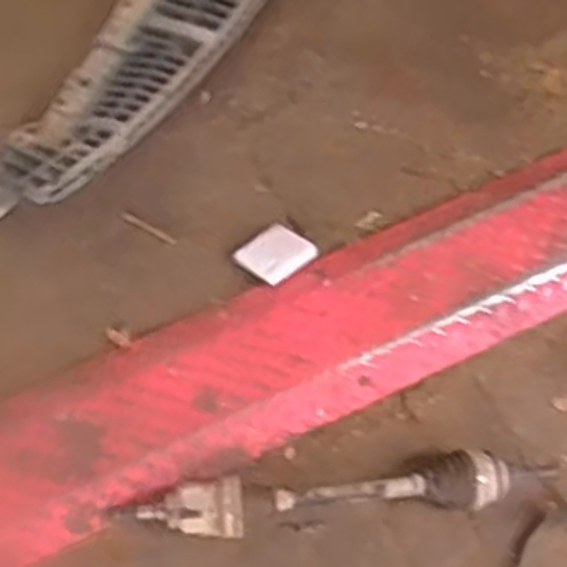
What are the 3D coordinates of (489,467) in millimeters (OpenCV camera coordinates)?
(286, 260, 1392)

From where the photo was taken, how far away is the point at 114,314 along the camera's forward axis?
162.7cm

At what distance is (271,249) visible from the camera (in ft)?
5.265

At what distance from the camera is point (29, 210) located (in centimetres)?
166.0

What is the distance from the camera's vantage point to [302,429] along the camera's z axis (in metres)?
1.478

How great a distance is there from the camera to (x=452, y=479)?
4.591 feet

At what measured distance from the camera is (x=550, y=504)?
142.3cm

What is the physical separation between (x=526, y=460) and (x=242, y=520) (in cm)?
42.4

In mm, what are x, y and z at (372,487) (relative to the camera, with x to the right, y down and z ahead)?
(126, 295, 1407)

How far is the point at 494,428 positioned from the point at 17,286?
2.641ft

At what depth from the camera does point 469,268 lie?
61.85 inches

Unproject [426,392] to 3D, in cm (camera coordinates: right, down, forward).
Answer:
(21.6, 16.9, 152.3)

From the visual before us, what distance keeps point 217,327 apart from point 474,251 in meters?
0.419

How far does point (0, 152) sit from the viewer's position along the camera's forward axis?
5.422ft

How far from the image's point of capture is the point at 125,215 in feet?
5.465
